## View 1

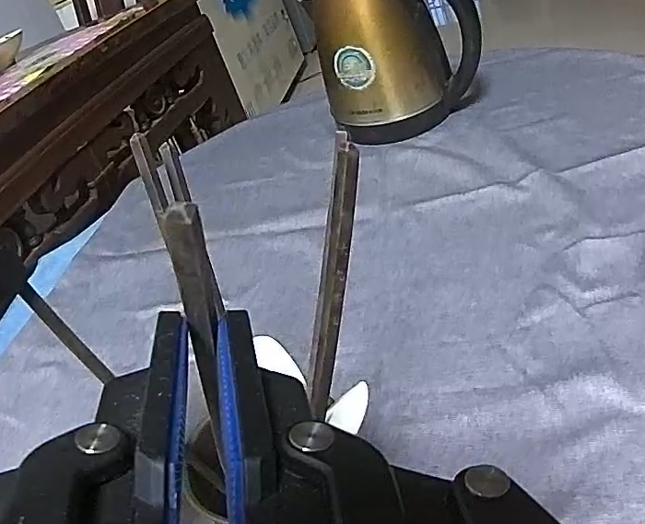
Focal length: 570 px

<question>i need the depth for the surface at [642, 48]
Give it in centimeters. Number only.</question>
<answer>193.6</answer>
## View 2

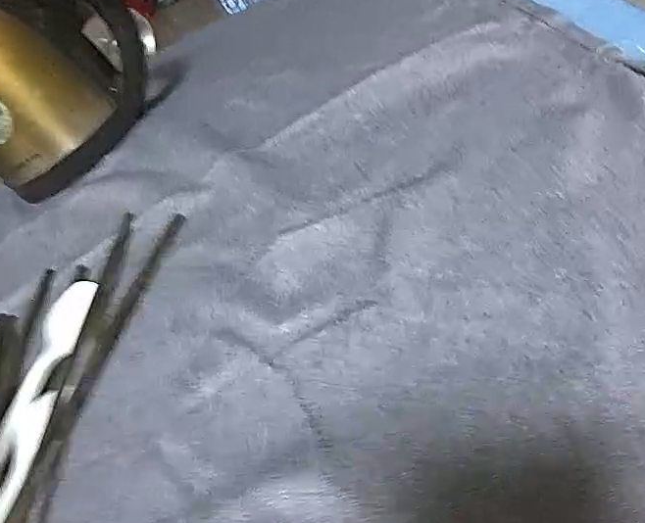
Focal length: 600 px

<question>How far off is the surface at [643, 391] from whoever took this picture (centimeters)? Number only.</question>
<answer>17.5</answer>
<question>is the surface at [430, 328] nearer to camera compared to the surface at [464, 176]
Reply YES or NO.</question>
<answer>YES.</answer>
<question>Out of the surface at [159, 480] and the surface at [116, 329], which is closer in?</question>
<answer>surface at [159, 480]</answer>
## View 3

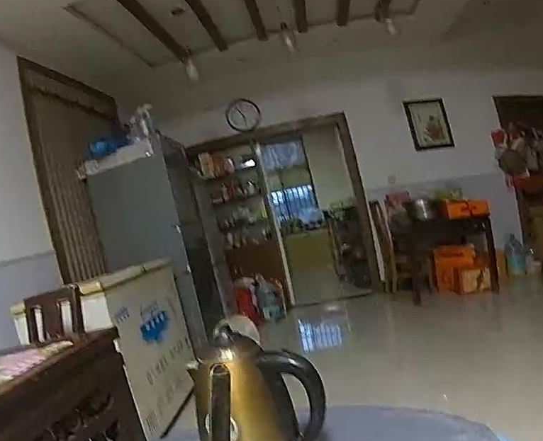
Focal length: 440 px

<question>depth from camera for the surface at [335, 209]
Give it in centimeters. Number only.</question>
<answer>512.2</answer>
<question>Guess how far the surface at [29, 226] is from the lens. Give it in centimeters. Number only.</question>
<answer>234.0</answer>
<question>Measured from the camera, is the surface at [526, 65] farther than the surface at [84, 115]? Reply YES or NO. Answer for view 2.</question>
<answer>NO.</answer>
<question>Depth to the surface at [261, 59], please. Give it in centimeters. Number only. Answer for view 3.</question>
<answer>450.9</answer>
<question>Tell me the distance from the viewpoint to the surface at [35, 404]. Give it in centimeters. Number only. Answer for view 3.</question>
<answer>68.9</answer>
